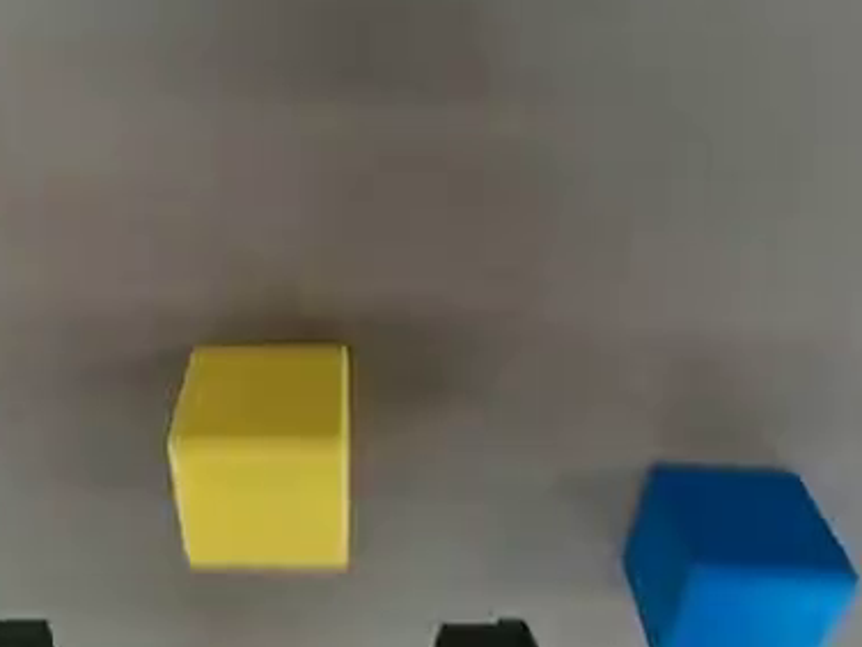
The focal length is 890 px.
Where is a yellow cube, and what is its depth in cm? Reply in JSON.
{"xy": [260, 457], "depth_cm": 24.2}
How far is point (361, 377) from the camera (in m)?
0.29
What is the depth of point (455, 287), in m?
0.27
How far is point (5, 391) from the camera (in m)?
0.30
